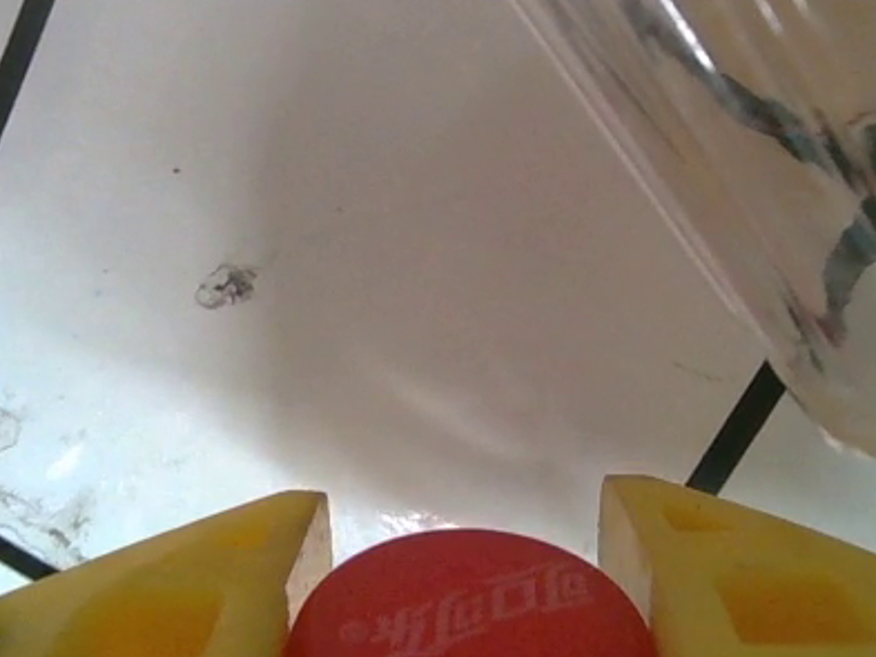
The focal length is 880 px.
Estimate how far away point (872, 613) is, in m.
0.067
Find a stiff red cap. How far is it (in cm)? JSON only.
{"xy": [469, 631], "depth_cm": 7.1}
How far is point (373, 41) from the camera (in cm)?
10.3
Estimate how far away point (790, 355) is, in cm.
10.0
